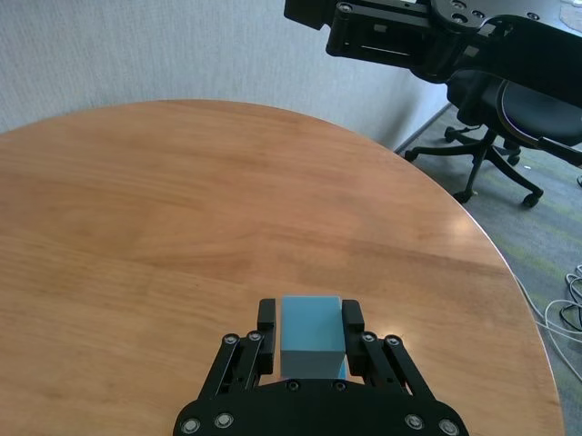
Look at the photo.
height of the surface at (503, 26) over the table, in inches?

8.2

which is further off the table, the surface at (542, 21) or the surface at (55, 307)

surface at (542, 21)

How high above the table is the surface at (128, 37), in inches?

2.8

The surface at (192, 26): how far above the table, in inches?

2.6

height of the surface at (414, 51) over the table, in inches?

7.8

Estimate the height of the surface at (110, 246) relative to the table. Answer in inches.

0.0

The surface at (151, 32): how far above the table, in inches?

2.7

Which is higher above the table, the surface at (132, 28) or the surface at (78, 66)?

surface at (132, 28)

